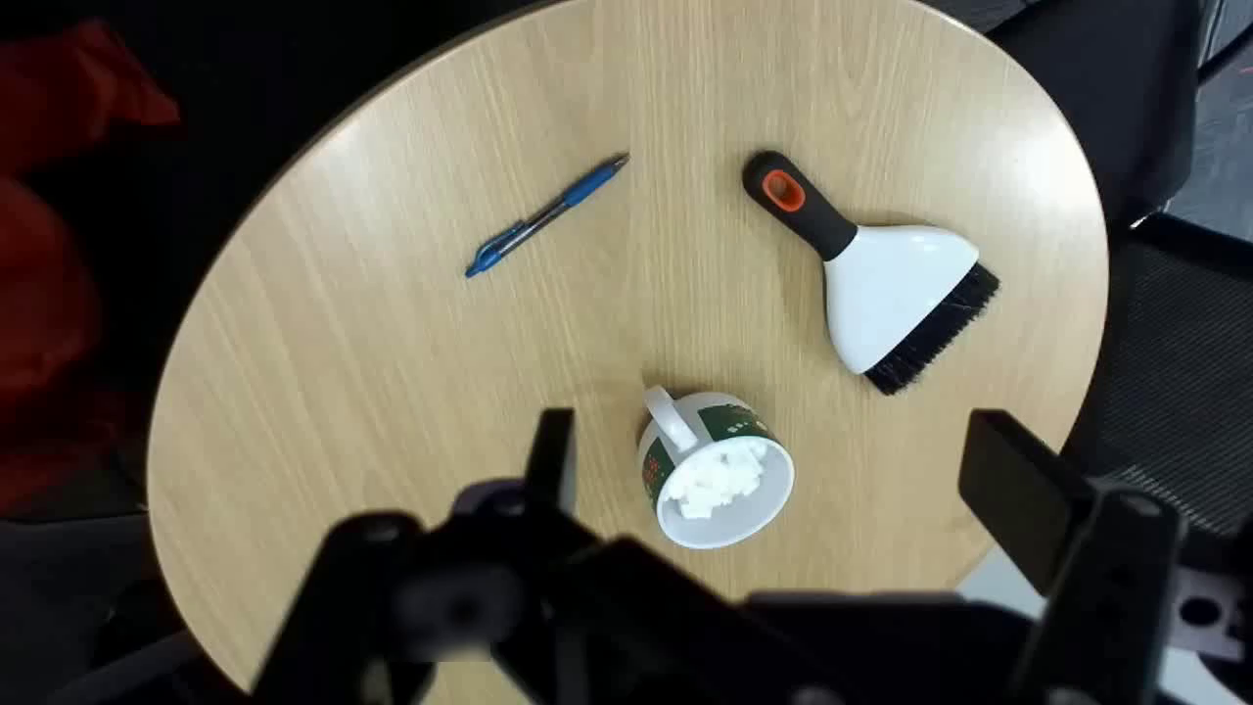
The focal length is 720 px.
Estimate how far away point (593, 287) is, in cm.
55.2
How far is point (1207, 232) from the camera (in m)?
1.04
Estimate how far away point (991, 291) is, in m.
0.64
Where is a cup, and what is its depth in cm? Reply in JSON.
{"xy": [707, 424], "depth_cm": 56.9}
